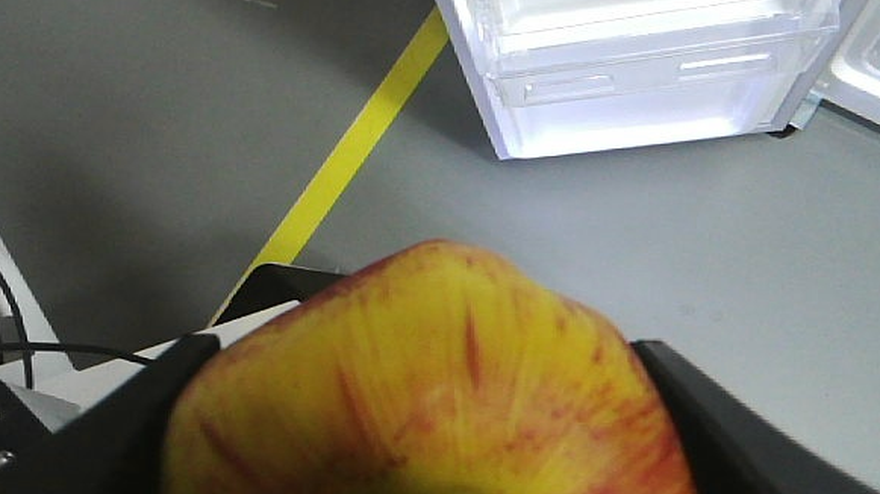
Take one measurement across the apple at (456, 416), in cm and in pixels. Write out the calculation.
Real size ≈ 6.3 cm
Endpoints: (171, 416), (668, 416)
Size in pixels = 668 - 171 = 497 px
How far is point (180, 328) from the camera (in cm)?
114.0
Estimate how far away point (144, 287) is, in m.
1.173
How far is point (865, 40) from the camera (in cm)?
82.6
